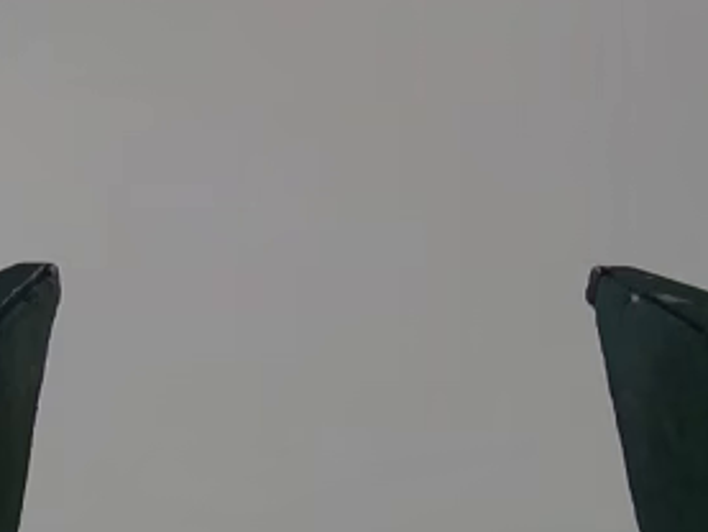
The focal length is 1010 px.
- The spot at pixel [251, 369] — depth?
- The spot at pixel [251, 369] lies at roughly 21 cm from the camera.
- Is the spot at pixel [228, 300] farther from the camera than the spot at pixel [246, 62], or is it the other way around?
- Of the spot at pixel [228, 300] and the spot at pixel [246, 62], the one with the larger depth is the spot at pixel [246, 62].
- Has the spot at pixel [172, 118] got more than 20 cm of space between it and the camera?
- yes
